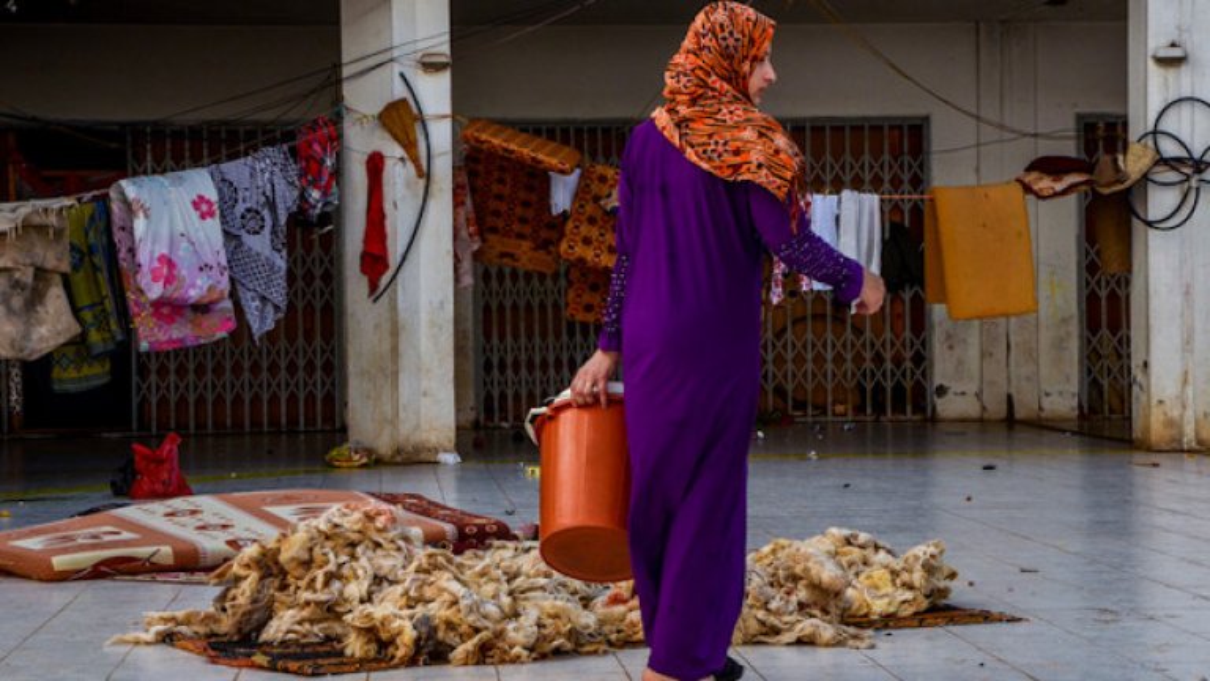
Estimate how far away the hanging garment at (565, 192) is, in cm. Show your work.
Edges: (557, 173), (557, 215)
Real size ≈ 29.2 cm
Size in pixels = 215 - 173 = 42 px
Focal length ≈ 1730 px
Depth = focal length × real size / size in pixels = 1730 × 29.2 / 42 = 1202.8 cm
